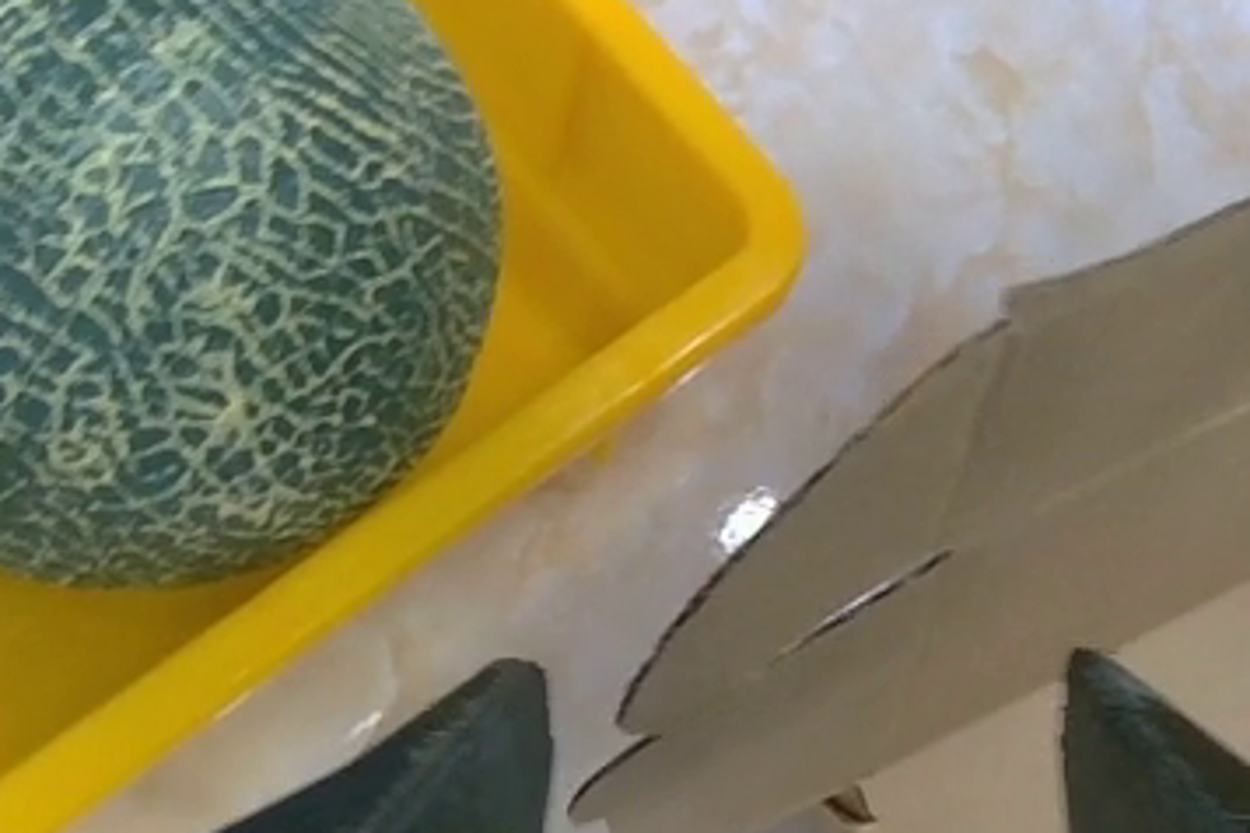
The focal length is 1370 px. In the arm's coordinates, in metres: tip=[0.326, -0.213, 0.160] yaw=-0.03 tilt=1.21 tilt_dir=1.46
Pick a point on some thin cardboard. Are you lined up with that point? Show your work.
Thin cardboard: pixel (1206, 407)
Where the gripper would land, going straight down: (772, 720)
Offset right in the picture: about 0.037 m
Offset up in the picture: about 0.026 m
Picture right, in the arm's axes = (cos(yaw), sin(yaw)) = (cos(-0.03), sin(-0.03)) = (1.000, -0.030)
Picture up, in the arm's axes = (-sin(yaw), cos(yaw)) = (0.030, 1.000)
Move = offset right * picture right + offset up * picture up = 0.037 * (1.000, -0.030) + 0.026 * (0.030, 1.000) = (0.038, 0.025) m
Goal = tip + move = (0.326, -0.213) + (0.038, 0.025) = (0.364, -0.188) m
Length of the move = sqrt(0.038^2 + 0.025^2) = 0.045 m
Lined up (within 0.02 m)? 0.045 >= 0.02, so no
